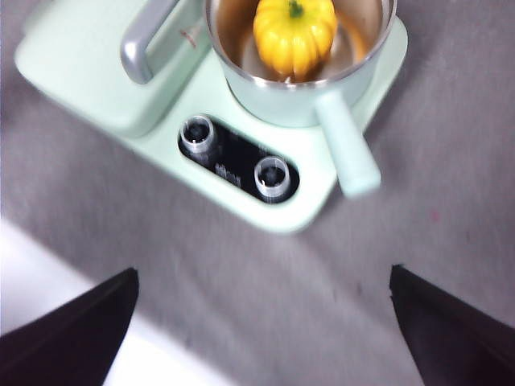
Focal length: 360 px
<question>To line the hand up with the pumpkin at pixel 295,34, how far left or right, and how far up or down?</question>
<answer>Slide 0.028 m to the right and 0.086 m up.</answer>
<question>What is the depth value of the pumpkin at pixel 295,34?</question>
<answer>Around 0.329 m.</answer>
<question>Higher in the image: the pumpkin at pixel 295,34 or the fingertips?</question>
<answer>In the image, the pumpkin at pixel 295,34 appears higher than the fingertips.</answer>
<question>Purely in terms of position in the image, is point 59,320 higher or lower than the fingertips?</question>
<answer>In the image, point 59,320 appears lower than the fingertips.</answer>
